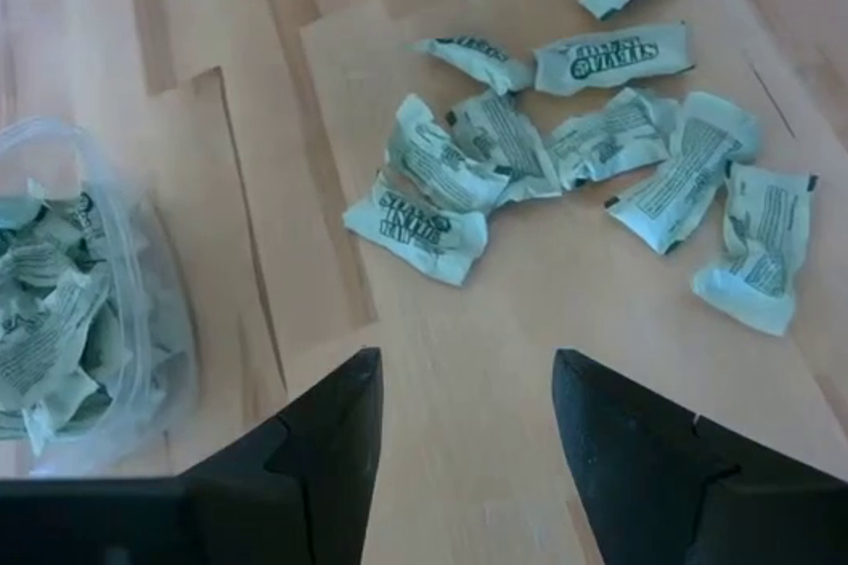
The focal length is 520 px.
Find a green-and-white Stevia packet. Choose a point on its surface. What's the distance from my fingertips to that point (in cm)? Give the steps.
Where the fingertips would meet: at (470, 374), depth ≈ 11.0 cm
Green-and-white Stevia packet: at (595, 60), depth ≈ 20.2 cm
Forward = object depth - fingertip depth = 20.2 - 11.0 = 9.2 cm
Right of the fingertips ≈ 5.7 cm
Down from the fingertips ≈ -10.6 cm
Total distance = sqrt(forward^2 + right^2 + down^2) = sqrt(9.2^2 + 5.7^2 + (-10.6)^2) = 15.1 cm
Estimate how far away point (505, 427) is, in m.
0.179
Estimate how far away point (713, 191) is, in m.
0.177
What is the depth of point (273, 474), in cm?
5.9
